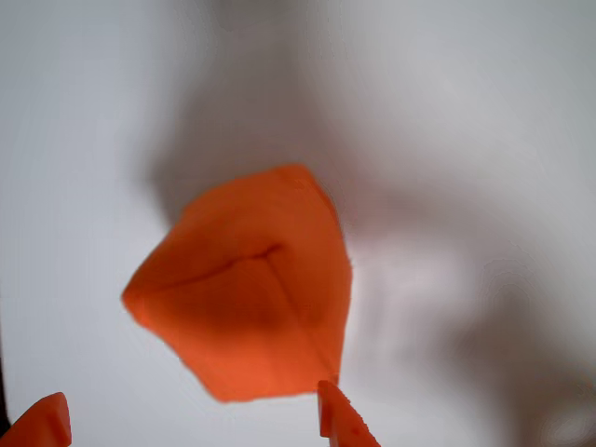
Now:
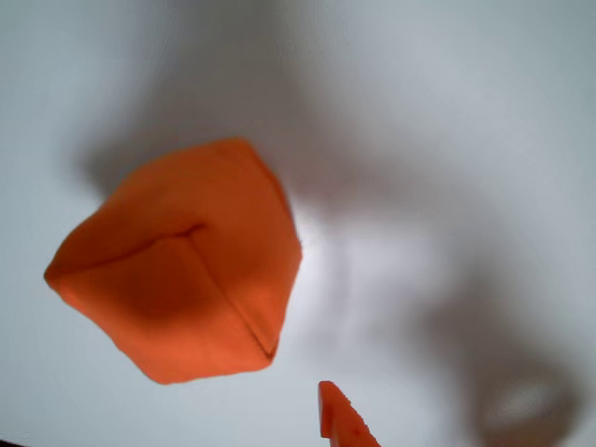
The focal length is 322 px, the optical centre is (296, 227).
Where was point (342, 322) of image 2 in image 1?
[383, 343]
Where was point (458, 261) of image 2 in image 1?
[499, 282]
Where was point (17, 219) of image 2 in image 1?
[91, 243]
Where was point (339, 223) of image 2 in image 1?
[380, 245]
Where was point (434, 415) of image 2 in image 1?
[479, 442]
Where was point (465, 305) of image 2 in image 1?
[508, 327]
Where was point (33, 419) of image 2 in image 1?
[86, 433]
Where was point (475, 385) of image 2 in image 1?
[521, 410]
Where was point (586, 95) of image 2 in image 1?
out of view
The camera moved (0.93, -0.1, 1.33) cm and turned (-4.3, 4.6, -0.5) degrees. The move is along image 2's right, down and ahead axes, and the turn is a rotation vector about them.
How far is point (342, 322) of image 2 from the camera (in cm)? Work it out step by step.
Same point in image 1: (383, 343)
Lens distortion: small
With the camera's turn undone = (383, 343) rotated by (4.3, -4.6, 0.5) degrees = (353, 315)
Disparity in x = 353 - 342 = 11 px
Pixels from centre = 353 - 296 = 57 px
Depth = (focal length * move right - pixels from centre * move ahead) / disparity = (322 * 0.93 - 57 * 1.33) / 11 = (299.46 - 75.81) / 11 = 223.65 / 11 = 20.3 cm
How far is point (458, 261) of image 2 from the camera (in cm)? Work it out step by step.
Same point in image 1: (499, 282)
Lens distortion: small
With the camera's turn undone = (499, 282) rotated by (4.3, -4.6, 0.5) degrees = (462, 257)
Disparity in x = 462 - 458 = 4 px, too small to triangulate
Depth by eye ~ 18.3 cm
